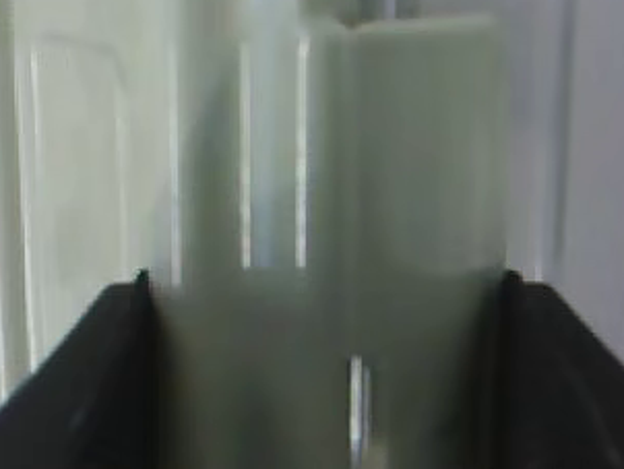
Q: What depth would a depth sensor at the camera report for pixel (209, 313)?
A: 11.0 cm
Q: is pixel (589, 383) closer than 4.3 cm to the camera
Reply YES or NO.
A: NO
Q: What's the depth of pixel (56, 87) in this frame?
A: 13.8 cm
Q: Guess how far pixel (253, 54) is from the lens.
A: 10.1 cm
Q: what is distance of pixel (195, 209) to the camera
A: 10.8 cm
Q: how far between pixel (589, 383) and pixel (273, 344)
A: 3.2 cm
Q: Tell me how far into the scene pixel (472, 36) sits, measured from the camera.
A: 10.2 cm
